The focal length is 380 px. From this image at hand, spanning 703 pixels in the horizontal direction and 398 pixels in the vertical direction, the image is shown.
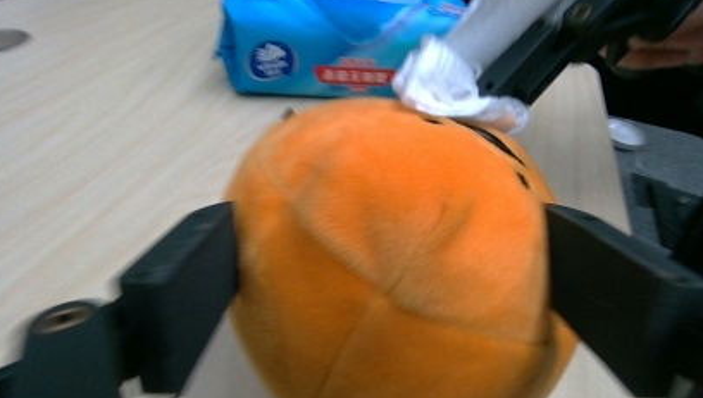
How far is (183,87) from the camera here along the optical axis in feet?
0.97

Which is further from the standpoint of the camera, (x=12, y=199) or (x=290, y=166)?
(x=12, y=199)

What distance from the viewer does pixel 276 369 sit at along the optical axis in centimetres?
8.6

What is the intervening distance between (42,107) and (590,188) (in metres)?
0.39

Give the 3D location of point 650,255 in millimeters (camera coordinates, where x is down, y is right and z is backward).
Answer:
(10, 54, -67)

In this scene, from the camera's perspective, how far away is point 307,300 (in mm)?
82

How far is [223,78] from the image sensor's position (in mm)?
309

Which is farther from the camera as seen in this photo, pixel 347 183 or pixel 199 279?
pixel 347 183

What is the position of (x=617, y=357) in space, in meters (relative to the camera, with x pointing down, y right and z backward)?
(0.029, 0.049, -0.069)

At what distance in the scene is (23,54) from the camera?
311mm

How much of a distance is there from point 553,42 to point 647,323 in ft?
0.31

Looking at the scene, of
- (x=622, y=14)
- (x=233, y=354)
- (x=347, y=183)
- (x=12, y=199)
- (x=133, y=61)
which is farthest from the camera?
(x=133, y=61)

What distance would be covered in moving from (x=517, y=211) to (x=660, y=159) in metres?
1.69

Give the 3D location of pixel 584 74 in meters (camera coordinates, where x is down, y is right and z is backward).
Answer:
(-0.124, 0.233, -0.369)

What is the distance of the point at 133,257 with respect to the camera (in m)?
0.19

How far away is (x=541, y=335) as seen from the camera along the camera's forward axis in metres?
0.08

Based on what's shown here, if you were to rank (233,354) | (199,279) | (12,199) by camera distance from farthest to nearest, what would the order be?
(12,199) > (233,354) > (199,279)

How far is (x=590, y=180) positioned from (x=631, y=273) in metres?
0.23

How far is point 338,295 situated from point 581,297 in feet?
0.17

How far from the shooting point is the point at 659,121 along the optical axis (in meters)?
1.26

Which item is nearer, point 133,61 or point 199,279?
point 199,279

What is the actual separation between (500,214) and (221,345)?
13.3cm

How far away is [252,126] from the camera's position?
0.27 metres
